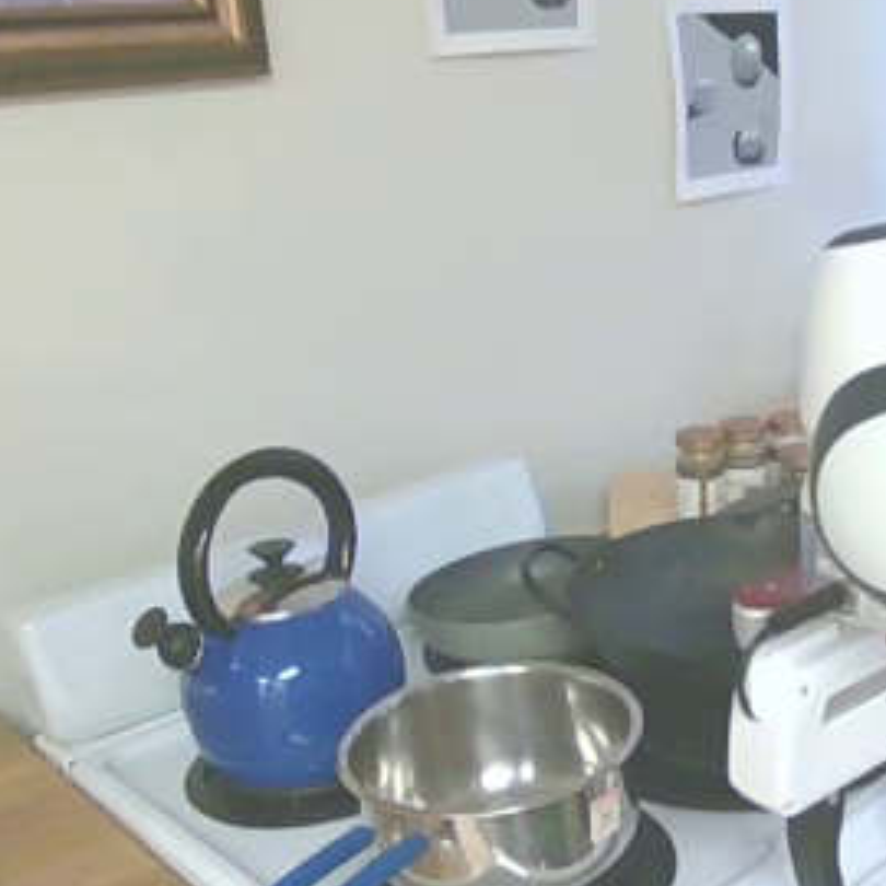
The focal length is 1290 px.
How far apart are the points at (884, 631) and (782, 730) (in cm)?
7.3
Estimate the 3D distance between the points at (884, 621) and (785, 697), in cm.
6.1
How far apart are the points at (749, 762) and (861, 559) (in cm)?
15.8
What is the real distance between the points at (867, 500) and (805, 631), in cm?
14.4
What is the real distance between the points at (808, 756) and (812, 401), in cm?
16.1
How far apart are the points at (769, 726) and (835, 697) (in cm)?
3.9
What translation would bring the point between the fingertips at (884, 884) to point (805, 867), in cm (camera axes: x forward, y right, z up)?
-3.5, -5.0, 1.7
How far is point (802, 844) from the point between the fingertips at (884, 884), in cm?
7.4
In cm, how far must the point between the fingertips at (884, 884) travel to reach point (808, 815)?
9.4
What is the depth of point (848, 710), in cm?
60.2
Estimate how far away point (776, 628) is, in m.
0.57
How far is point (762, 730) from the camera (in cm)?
58.4
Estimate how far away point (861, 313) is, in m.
0.54
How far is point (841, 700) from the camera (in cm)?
60.1
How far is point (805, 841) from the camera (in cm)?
64.8
